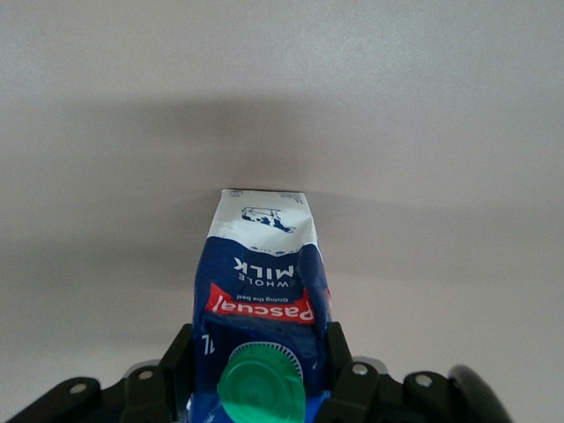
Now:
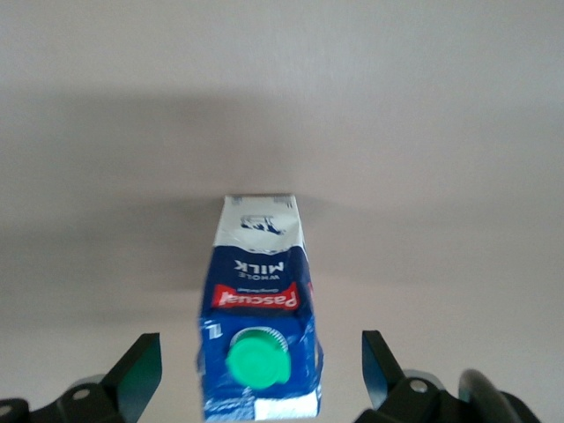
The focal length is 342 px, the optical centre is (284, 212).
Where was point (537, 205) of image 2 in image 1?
out of view
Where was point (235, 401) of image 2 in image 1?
out of view
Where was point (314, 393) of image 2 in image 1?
out of view
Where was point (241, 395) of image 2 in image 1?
out of view
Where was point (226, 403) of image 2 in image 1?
out of view
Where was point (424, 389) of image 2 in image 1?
on the gripper
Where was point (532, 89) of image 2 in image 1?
out of view
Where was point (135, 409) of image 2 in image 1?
on the gripper
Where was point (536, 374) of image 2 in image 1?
out of view
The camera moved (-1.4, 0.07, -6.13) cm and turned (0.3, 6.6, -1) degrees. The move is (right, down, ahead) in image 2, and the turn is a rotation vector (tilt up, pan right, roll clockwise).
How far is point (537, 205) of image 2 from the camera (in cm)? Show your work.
Match in image 1: out of view, so can't triangulate
Estimated depth ~ 40.8 cm
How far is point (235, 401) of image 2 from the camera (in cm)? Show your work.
Match in image 1: out of view, so can't triangulate
Estimated depth ~ 19.8 cm
